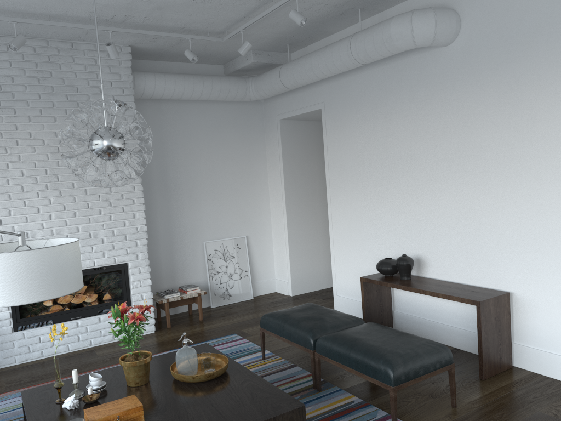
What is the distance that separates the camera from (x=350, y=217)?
5.53 m

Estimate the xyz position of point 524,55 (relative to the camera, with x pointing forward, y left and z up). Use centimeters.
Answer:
(365, -183, 117)

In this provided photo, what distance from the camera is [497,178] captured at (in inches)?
155

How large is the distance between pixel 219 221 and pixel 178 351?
351 cm

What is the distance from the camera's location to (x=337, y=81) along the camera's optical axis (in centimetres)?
549

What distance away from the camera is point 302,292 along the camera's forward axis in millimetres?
6861

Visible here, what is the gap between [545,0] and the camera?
11.4ft

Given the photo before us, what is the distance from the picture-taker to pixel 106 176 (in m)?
3.16

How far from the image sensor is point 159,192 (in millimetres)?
6149

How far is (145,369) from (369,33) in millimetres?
3357

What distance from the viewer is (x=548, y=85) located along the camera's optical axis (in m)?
3.52

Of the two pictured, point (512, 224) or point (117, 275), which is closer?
point (512, 224)

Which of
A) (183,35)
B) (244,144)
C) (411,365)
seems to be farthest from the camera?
(244,144)

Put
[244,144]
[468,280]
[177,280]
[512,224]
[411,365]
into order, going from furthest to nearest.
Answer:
1. [244,144]
2. [177,280]
3. [468,280]
4. [512,224]
5. [411,365]

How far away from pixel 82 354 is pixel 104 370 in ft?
5.82

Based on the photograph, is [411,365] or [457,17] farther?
[457,17]

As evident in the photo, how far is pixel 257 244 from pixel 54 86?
329cm

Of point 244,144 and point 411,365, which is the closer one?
point 411,365

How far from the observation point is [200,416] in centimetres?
264

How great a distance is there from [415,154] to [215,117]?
117 inches

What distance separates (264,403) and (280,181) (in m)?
4.25

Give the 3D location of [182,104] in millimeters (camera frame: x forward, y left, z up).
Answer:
(6284, 1265, 1371)

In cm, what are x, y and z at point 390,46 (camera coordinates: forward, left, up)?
(425, -96, 143)
